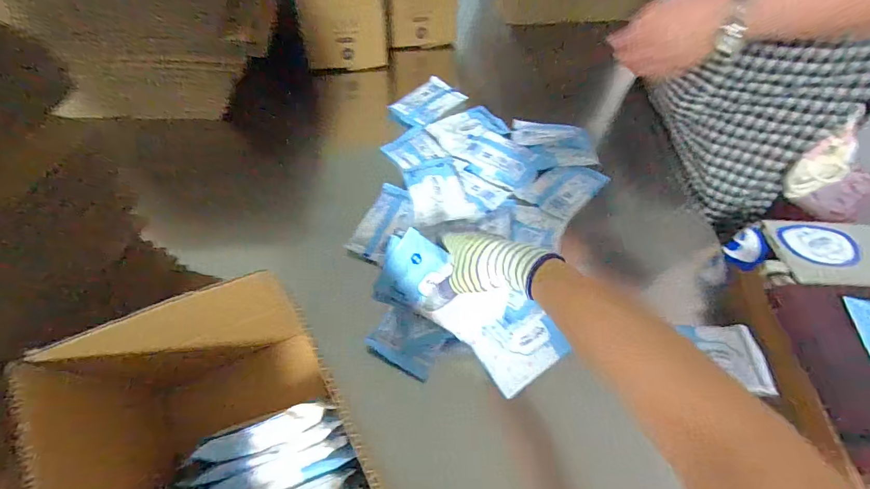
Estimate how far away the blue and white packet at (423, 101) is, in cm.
77.1
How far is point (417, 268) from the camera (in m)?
0.451
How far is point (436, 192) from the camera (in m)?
0.608
